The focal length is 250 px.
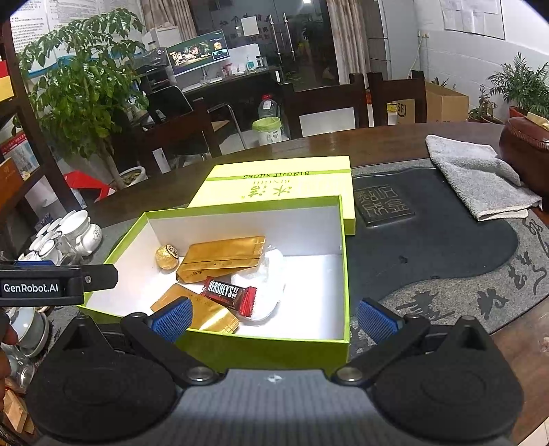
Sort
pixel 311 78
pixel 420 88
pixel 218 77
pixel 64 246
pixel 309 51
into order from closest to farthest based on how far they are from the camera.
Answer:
1. pixel 64 246
2. pixel 420 88
3. pixel 218 77
4. pixel 309 51
5. pixel 311 78

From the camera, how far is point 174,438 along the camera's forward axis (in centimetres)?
3.3

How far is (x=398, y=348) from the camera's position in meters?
0.066

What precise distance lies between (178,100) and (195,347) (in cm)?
162.6

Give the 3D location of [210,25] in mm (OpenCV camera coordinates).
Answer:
(-837, -2851, 2466)

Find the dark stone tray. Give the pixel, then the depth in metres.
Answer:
(384, 202), 0.394 metres

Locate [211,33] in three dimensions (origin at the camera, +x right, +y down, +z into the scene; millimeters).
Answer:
(-619, -2041, 1887)

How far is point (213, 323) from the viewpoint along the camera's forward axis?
10.15 inches

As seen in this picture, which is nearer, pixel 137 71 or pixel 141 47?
pixel 141 47

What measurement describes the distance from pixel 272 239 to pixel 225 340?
0.590 feet

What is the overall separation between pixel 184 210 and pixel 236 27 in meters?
3.582

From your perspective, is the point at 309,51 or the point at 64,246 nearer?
the point at 64,246

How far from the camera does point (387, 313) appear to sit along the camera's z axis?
0.102 meters

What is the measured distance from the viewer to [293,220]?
0.309m

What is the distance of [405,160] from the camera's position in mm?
481

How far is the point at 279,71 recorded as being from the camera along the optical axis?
79.53 inches

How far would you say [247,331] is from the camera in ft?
0.896

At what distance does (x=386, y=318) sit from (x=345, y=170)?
368 mm
